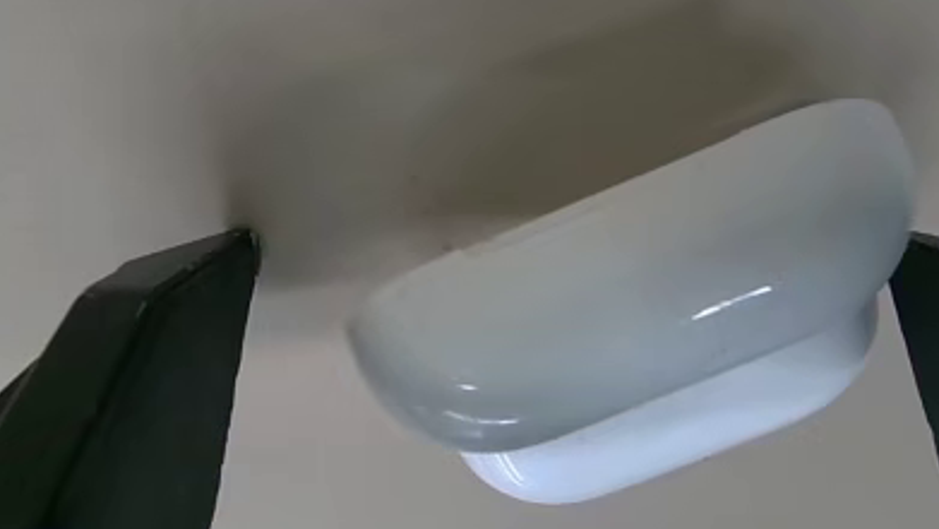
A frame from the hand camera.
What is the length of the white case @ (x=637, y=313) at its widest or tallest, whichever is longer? 1.9in.
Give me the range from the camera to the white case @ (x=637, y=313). 3.1in.
